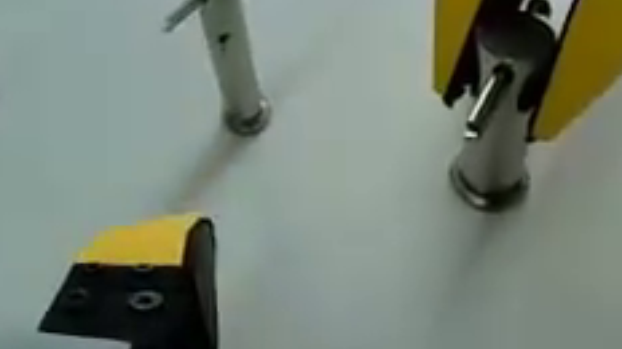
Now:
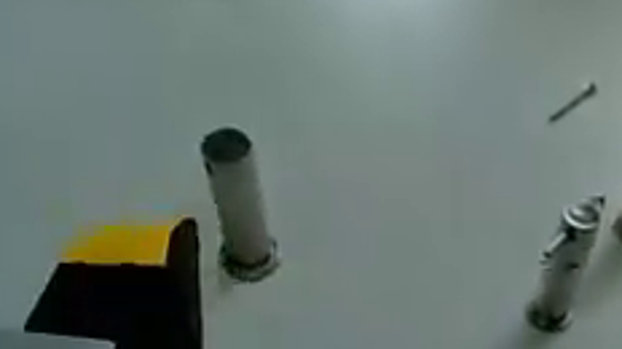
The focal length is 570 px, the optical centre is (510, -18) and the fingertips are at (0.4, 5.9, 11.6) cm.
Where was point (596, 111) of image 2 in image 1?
out of view
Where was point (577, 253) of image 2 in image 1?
[224, 19]
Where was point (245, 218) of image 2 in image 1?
out of view
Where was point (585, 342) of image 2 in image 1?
[284, 138]
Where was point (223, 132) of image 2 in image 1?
out of view
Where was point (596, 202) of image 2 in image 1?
out of view
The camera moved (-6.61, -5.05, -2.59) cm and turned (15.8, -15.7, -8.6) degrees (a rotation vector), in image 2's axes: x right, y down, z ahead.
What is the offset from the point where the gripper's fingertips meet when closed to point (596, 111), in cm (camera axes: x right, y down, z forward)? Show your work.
In image 1: out of view, so can't triangulate
Depth by eye ≈ 35.2 cm
Right of the camera ≈ 5.5 cm
Down from the camera ≈ 8.2 cm
Offset = (right, down, depth) − fingertips = (5.5, 8.2, 35.2) − (0.4, 5.9, 11.6) = (5.1, 2.3, 23.6) cm
Between the fingers? no
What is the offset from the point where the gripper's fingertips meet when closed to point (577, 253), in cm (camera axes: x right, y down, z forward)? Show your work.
In image 1: (224, 19)
Lens distortion: too large to triangulate
Depth by eye ≈ 18.2 cm
Right of the camera ≈ 2.4 cm
Down from the camera ≈ 9.5 cm
Offset = (right, down, depth) − fingertips = (2.4, 9.5, 18.2) − (0.4, 5.9, 11.6) = (2.0, 3.6, 6.6) cm
Between the fingers? no
